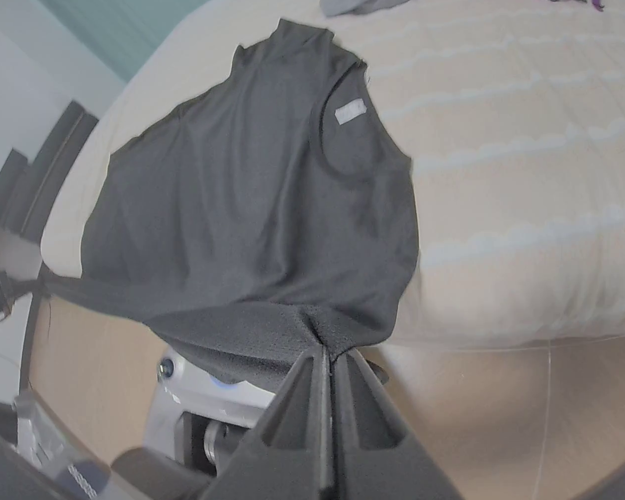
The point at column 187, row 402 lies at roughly 0.42 m from the camera.
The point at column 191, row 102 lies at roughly 0.41 m from the camera.
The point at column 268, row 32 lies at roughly 0.42 m from the camera.
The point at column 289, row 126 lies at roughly 0.28 m from the camera.
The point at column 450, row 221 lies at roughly 0.18 m from the camera.
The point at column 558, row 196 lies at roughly 0.14 m from the camera.
